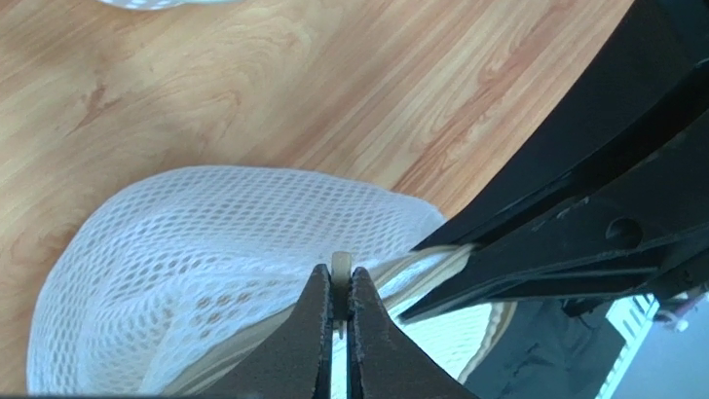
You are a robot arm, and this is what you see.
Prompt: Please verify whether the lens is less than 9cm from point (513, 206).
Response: nope

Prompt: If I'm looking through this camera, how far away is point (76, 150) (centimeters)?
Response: Around 28.7cm.

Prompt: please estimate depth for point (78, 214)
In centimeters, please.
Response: About 28.5cm from the camera.

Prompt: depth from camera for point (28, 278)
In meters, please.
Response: It's 0.272m away.

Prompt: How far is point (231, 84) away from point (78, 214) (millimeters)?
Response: Around 101mm, point to point.

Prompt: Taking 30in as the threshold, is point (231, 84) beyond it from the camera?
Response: nope

